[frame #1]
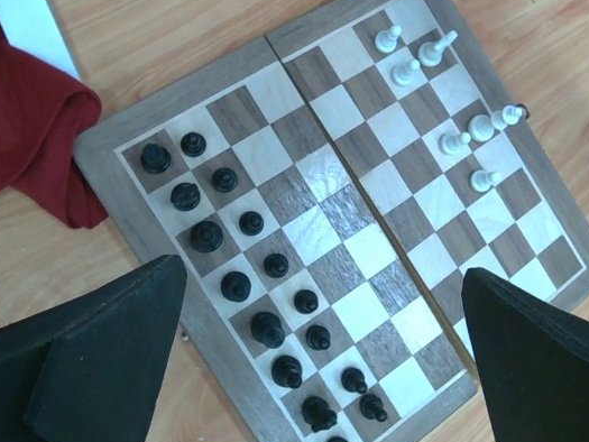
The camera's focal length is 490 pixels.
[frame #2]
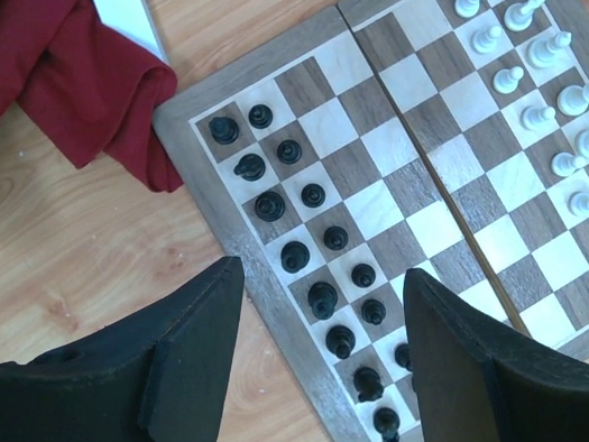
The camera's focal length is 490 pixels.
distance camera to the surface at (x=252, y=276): 12.7in
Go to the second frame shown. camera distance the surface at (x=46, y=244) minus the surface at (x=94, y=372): 11.5in
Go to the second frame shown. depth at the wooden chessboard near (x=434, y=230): 12.4in
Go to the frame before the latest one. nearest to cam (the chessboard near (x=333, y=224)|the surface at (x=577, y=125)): the chessboard near (x=333, y=224)
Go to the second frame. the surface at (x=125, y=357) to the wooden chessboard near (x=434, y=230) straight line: 10.6in
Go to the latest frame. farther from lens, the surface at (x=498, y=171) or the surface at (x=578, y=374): the surface at (x=498, y=171)
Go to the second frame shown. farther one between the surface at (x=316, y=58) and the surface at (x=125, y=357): the surface at (x=316, y=58)
